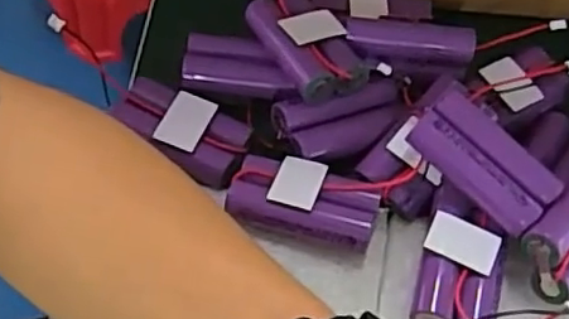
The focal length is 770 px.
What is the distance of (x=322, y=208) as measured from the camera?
0.343 meters

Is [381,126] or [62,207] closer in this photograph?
[62,207]

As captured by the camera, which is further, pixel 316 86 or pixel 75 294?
pixel 316 86

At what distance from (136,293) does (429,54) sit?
197 millimetres

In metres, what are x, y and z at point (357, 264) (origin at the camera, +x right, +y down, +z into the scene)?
(0.032, 0.046, 0.342)

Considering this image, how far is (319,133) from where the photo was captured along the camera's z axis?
1.214 ft

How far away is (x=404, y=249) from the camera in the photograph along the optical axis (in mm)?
354

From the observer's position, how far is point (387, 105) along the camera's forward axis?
15.21 inches

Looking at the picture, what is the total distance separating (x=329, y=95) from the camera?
1.229 ft

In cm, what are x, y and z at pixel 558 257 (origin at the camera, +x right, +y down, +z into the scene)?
(11.3, 4.1, 31.9)

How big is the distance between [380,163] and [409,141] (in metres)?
0.028

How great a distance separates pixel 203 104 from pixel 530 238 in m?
0.164

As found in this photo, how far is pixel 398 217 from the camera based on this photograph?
1.193 ft

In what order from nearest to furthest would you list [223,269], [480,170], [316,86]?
[223,269]
[480,170]
[316,86]

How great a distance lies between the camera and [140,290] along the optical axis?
28.8 centimetres

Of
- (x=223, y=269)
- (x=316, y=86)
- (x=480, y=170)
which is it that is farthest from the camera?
(x=316, y=86)

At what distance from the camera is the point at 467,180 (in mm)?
337

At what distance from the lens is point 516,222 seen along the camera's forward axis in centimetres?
33.1

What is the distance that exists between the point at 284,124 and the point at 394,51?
0.073m

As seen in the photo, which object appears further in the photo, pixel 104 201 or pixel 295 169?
pixel 295 169

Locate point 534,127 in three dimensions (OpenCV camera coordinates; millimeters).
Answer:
(128, -16, 396)

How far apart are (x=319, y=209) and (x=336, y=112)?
5.7 centimetres

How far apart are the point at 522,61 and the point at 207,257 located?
21.4 centimetres
